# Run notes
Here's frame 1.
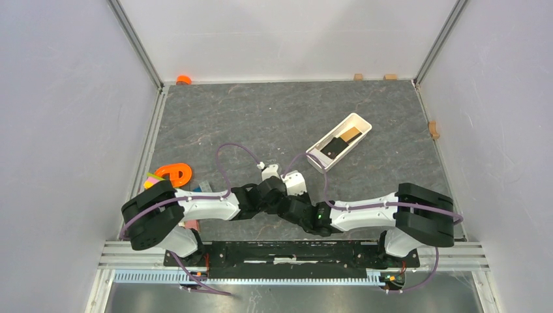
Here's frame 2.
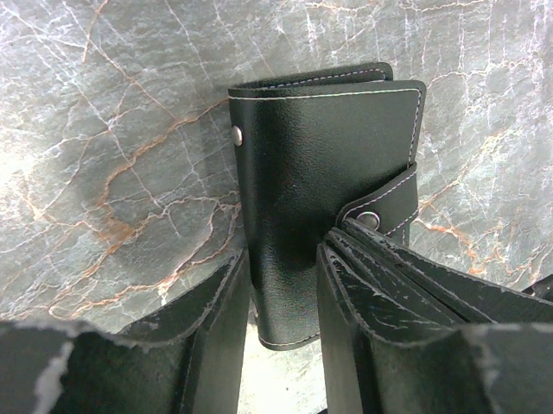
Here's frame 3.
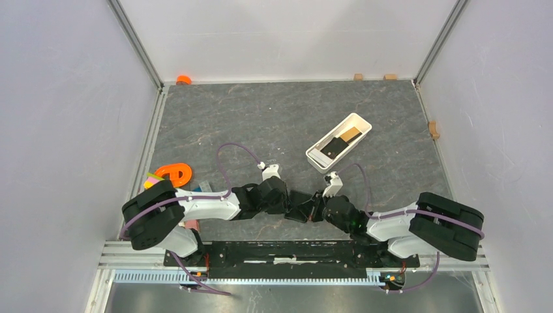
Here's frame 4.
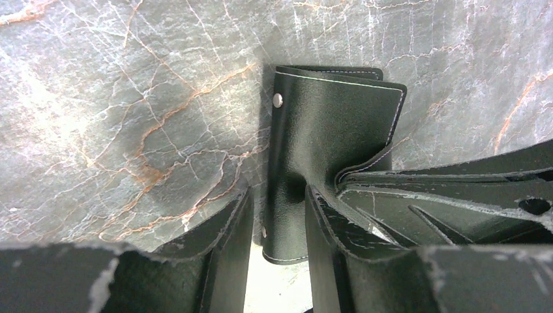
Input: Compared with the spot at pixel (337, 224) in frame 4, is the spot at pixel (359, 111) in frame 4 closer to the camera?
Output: Nope.
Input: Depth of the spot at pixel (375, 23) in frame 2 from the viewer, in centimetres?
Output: Around 14.9 centimetres.
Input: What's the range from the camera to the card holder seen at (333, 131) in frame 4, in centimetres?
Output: Around 14.4 centimetres.
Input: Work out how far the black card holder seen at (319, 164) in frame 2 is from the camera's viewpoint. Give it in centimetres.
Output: Around 13.6 centimetres.
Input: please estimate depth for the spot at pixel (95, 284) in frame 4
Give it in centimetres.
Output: Around 3.2 centimetres.
